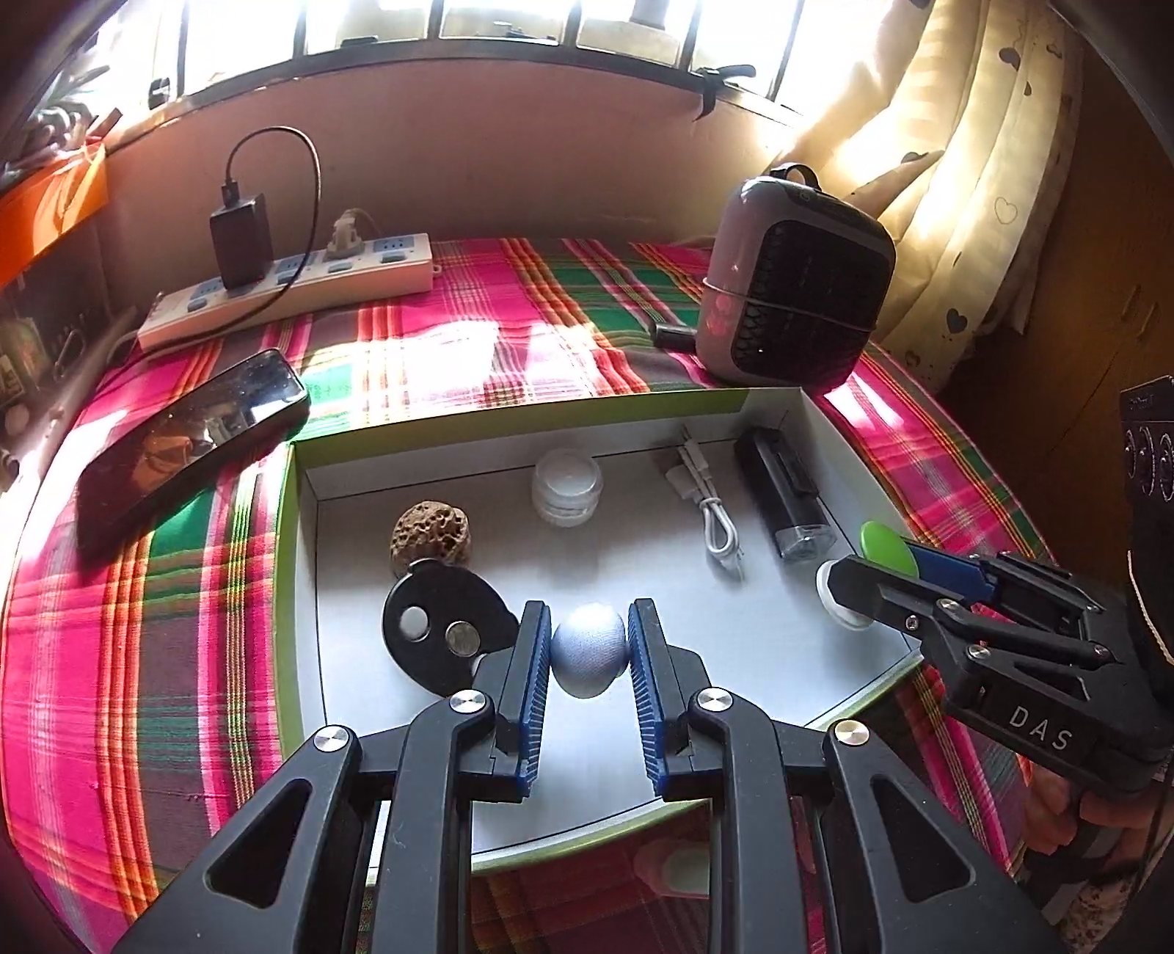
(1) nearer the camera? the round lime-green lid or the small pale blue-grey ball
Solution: Closer: the small pale blue-grey ball
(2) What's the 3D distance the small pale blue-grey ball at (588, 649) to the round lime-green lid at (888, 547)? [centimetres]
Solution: My estimate is 11.9cm.
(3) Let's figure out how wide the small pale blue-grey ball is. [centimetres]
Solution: Around 2.3cm, I'd say.
